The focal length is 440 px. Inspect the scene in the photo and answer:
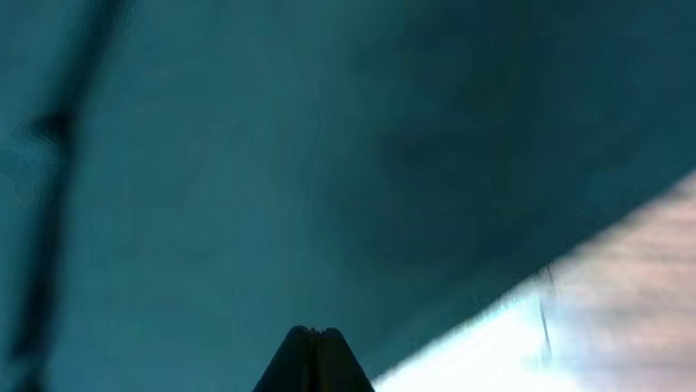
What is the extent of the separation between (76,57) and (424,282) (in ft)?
0.546

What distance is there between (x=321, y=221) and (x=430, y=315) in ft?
0.189

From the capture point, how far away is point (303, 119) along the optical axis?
15.7 cm

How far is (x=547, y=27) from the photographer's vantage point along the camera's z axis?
12.8 cm

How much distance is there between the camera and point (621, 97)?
0.131m

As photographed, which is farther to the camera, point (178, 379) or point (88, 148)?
point (178, 379)

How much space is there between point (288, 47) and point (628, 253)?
132 millimetres

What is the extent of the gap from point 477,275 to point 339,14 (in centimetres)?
10.4

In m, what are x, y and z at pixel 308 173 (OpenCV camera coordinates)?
(-0.015, -0.009, 0.165)

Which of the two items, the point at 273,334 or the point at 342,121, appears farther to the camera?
the point at 273,334

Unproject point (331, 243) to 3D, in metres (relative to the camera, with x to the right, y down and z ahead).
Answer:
(-0.007, 0.019, 0.175)

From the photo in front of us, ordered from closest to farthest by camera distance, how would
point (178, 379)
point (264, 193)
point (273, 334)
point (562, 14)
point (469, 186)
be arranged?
point (562, 14)
point (469, 186)
point (264, 193)
point (273, 334)
point (178, 379)

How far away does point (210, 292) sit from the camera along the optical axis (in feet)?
0.665

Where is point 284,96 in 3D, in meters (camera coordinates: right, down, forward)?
(-0.023, -0.036, 0.155)

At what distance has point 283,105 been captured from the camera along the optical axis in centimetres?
15.6

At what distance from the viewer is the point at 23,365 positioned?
0.270 m

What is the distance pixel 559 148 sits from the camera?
0.141 meters

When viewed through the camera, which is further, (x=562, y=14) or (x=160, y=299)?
(x=160, y=299)

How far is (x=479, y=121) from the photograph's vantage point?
14.3 cm

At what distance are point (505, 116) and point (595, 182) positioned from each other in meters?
0.035

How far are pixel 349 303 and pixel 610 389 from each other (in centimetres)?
10.3

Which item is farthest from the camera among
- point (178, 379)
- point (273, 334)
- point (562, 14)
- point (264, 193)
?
point (178, 379)

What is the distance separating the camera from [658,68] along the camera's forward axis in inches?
4.97
